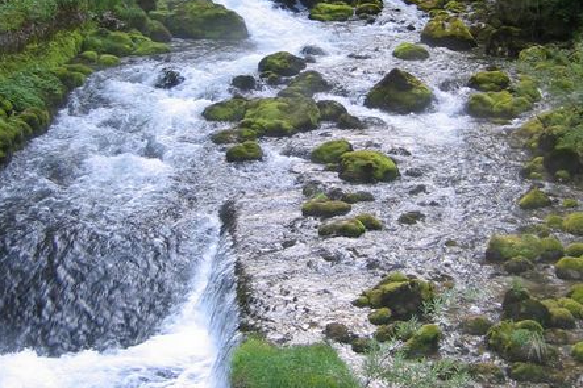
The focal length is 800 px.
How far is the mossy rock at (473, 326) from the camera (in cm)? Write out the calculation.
Edges: (459, 325), (492, 325)
Real size ≈ 31.3 cm
Size in the image = 492 - 459 = 33 px
Depth = focal length · real size / size in the image = 800 · 31.3 / 33 = 758.8 cm
